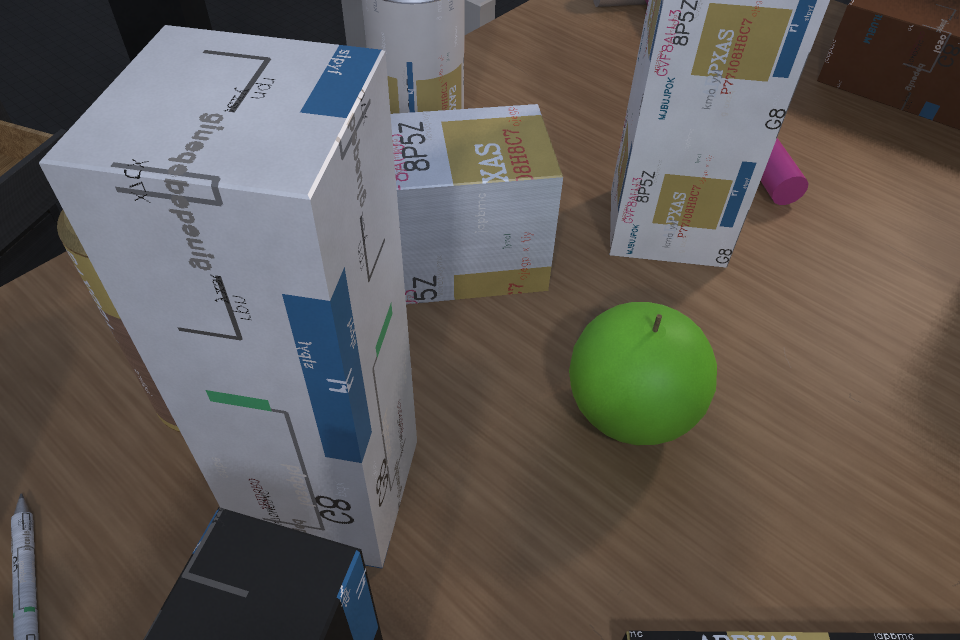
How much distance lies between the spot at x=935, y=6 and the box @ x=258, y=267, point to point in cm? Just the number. 59.6
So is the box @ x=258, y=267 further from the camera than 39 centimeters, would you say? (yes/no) No
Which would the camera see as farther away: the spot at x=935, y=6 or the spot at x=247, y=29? spot at x=247, y=29
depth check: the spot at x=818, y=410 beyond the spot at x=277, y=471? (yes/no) Yes
